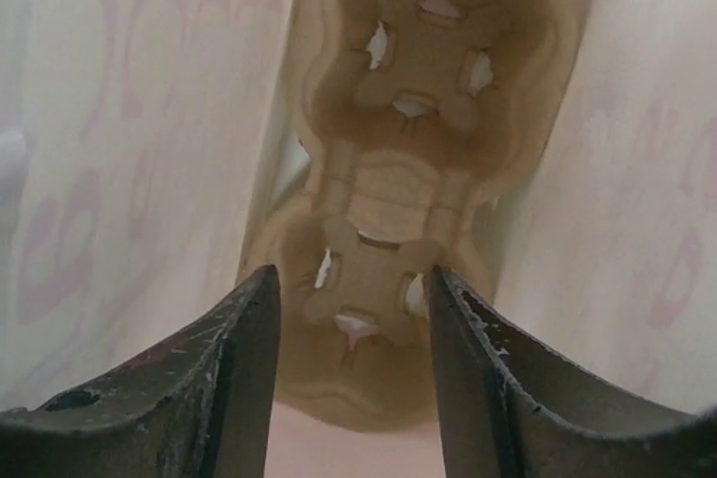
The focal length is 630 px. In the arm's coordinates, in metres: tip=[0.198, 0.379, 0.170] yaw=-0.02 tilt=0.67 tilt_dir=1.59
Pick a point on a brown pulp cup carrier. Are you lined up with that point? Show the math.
Brown pulp cup carrier: pixel (424, 107)
Going straight down, the gripper lands at: (368, 185)
Error right in the image ≈ 0.023 m
Error up in the image ≈ 0.032 m
Image right, in the arm's axes = (cos(yaw), sin(yaw)) = (cos(-0.02), sin(-0.02)) = (1.000, -0.020)
Image up, in the arm's axes = (-sin(yaw), cos(yaw)) = (0.020, 1.000)
Move = error right × image right + error up × image up = 0.023 × (1.000, -0.020) + 0.032 × (0.020, 1.000) = (0.024, 0.032) m
Target = tip + move = (0.198, 0.379) + (0.024, 0.032) = (0.222, 0.411) m
Length of the move = √(0.024² + 0.032²) = 0.040 m
Lined up (within 0.02 m)? 0.040 ≥ 0.02, so no
